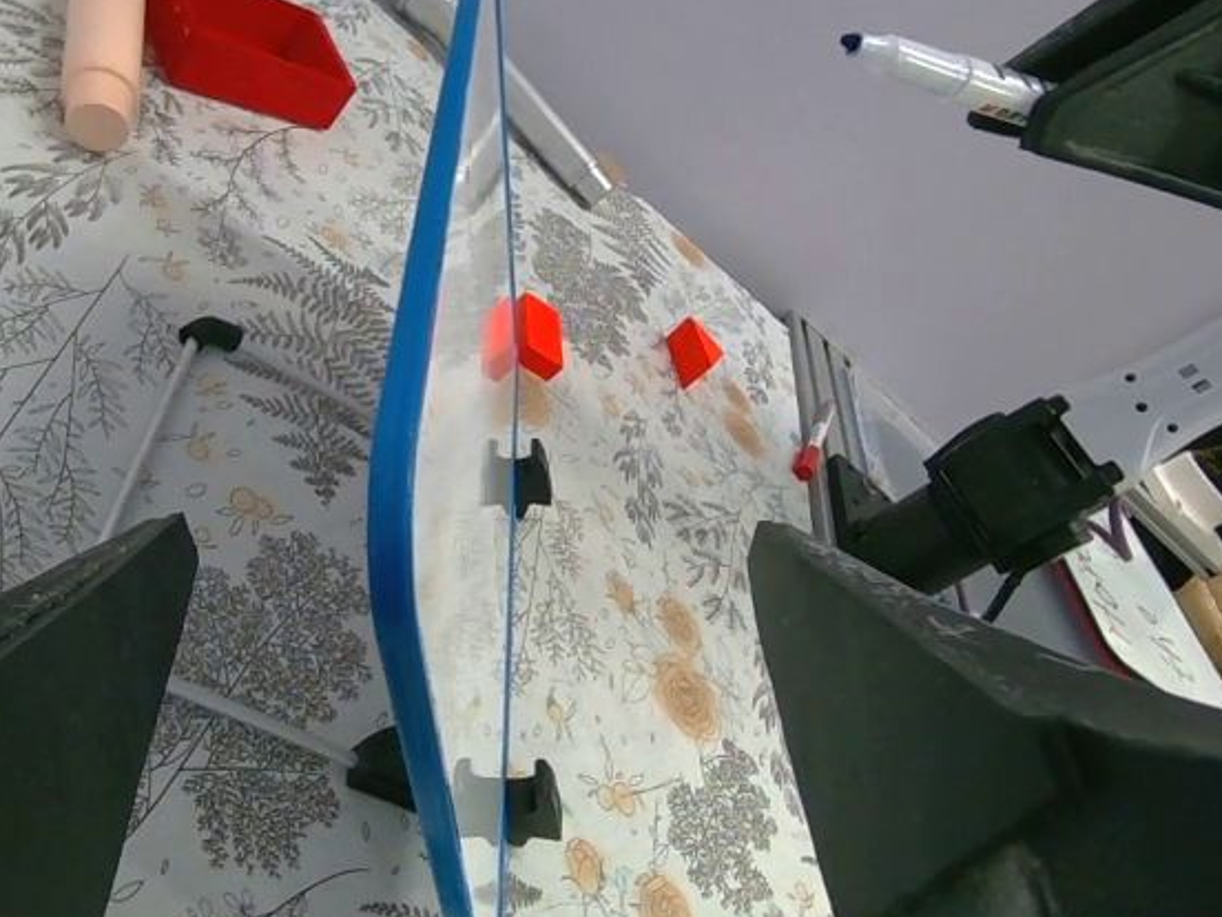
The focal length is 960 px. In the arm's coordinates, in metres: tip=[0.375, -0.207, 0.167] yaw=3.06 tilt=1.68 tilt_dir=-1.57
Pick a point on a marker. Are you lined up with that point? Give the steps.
Marker: pixel (966, 80)
Going straight down, the gripper lands at: (454, 552)
Offset right in the image ≈ 0.064 m
Offset up in the image ≈ 0.100 m
Image right, in the arm's axes = (cos(yaw), sin(yaw)) = (cos(3.06), sin(3.06)) = (-0.997, 0.082)
Image up, in the arm's axes = (-sin(yaw), cos(yaw)) = (-0.082, -0.997)
Move = offset right × image right + offset up × image up = 0.064 × (-0.997, 0.082) + 0.100 × (-0.082, -0.997) = (-0.072, -0.094) m
New position = tip + move = (0.375, -0.207) + (-0.072, -0.094) = (0.303, -0.301) m
Distance to move = √((-0.072)² + (-0.094)²) = 0.118 m
Lined up (within 0.02 m)? 0.118 ≥ 0.02, so no
